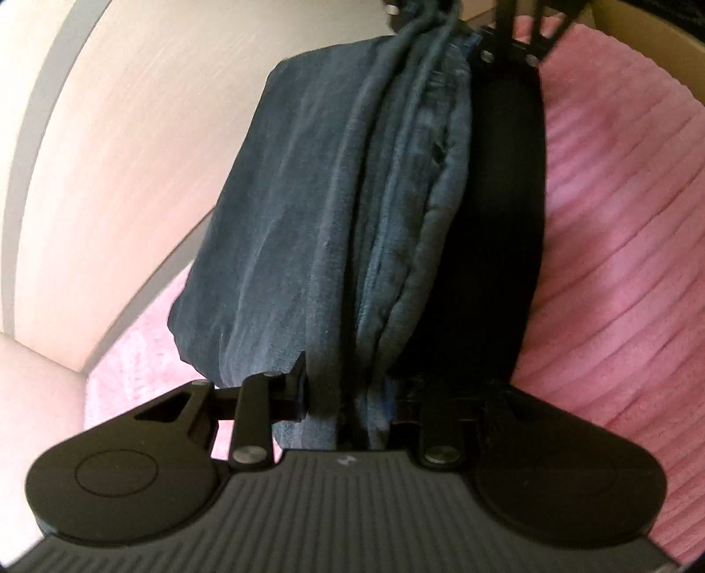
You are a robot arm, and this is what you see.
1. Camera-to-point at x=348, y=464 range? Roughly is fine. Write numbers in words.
six centimetres
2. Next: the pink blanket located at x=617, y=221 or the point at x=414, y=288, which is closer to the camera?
the point at x=414, y=288
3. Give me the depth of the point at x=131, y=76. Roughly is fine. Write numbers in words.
twenty-four centimetres
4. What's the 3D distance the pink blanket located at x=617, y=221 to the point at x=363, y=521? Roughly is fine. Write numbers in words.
nineteen centimetres
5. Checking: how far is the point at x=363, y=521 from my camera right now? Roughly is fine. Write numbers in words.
five centimetres
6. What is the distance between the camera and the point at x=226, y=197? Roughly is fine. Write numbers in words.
twenty-three centimetres
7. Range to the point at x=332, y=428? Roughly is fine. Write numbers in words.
eleven centimetres
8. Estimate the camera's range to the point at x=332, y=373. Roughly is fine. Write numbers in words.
eleven centimetres
